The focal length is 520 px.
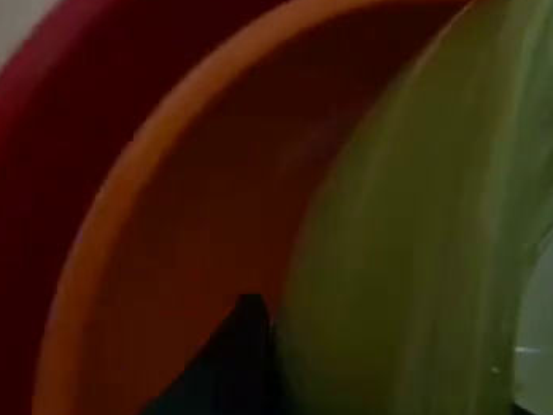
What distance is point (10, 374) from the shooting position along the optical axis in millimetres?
97

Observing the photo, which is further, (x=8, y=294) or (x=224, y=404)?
(x=8, y=294)

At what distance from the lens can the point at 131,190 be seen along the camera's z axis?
0.358 ft

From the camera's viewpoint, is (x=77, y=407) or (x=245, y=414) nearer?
(x=245, y=414)

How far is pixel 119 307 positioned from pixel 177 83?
5.1 cm

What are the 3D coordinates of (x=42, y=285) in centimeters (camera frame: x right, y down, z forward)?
(-4.6, 1.5, 10.0)

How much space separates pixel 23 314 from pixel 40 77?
0.147 feet

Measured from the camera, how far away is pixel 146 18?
105 mm

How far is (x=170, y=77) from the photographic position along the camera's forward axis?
0.112m

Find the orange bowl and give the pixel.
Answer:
(164,240)

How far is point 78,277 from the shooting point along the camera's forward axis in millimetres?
104

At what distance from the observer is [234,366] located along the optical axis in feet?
0.230

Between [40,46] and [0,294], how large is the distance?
0.150 ft

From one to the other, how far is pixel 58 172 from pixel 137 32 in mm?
32

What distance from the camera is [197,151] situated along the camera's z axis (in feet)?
0.402

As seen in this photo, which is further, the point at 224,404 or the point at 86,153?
the point at 86,153

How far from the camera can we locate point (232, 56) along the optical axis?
0.120 m

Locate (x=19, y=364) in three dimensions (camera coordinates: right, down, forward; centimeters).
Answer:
(-5.0, 3.1, 9.8)
